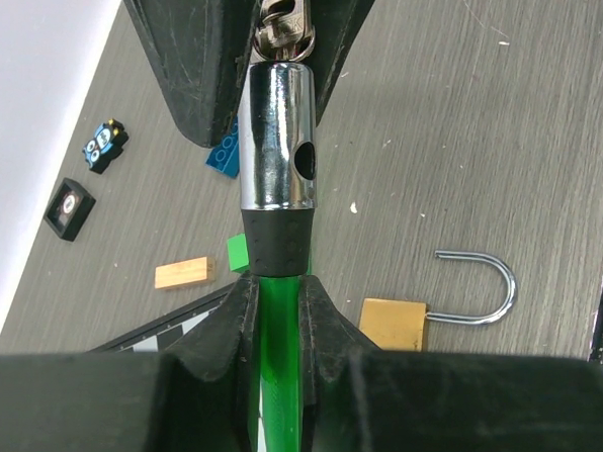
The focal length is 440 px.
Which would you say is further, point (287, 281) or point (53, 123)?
point (53, 123)

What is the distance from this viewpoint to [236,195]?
1.541 feet

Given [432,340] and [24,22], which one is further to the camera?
[24,22]

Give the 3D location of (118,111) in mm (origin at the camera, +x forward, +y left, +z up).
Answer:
(623, 266, 166)

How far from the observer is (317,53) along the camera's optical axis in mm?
123

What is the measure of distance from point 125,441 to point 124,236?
55.6 centimetres

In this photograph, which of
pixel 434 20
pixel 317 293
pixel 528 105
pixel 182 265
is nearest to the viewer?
pixel 317 293

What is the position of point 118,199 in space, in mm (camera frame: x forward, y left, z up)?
(569, 243, 35)

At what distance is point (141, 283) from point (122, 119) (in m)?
0.253

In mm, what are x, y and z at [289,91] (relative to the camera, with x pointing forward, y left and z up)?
(114, 3, 35)

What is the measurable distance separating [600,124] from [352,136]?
193 mm

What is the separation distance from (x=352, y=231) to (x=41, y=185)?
0.537 m

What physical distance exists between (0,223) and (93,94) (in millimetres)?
242

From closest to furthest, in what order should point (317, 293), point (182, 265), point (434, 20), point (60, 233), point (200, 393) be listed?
1. point (200, 393)
2. point (317, 293)
3. point (434, 20)
4. point (182, 265)
5. point (60, 233)

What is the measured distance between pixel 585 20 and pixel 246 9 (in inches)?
14.07

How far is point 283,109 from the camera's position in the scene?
0.114 metres

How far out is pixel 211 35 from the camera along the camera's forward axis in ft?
0.302

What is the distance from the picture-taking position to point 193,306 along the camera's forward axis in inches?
17.00

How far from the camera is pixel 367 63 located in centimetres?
43.0

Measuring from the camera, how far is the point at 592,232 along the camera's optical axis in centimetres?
30.2

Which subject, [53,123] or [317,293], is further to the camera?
[53,123]

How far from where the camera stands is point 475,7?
389 millimetres

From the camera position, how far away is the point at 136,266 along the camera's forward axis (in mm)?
519
